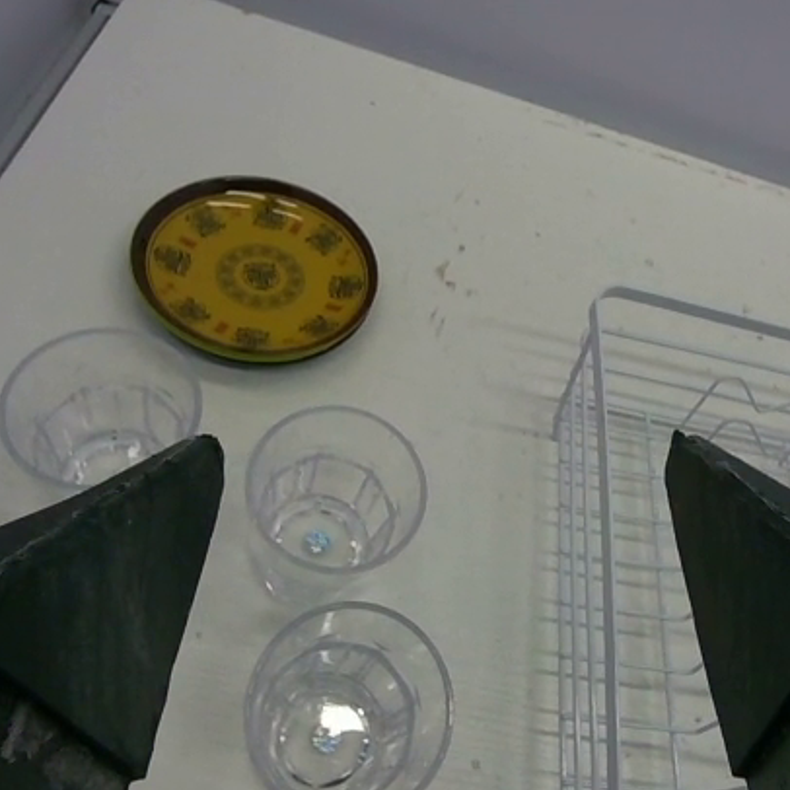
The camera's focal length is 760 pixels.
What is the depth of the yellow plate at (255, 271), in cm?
46.8
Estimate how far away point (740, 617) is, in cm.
11.3
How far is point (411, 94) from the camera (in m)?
0.659
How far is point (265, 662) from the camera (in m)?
0.366
